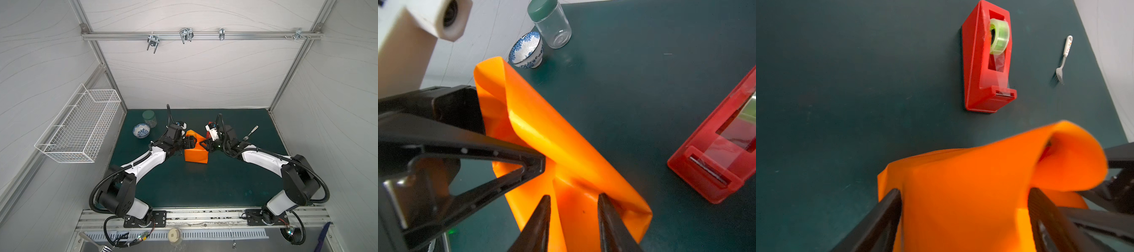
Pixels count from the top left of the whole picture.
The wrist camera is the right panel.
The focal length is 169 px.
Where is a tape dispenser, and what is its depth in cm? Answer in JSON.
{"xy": [987, 63], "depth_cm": 24.4}
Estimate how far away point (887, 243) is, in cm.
8.1
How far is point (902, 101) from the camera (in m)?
0.23
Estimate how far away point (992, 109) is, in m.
0.27
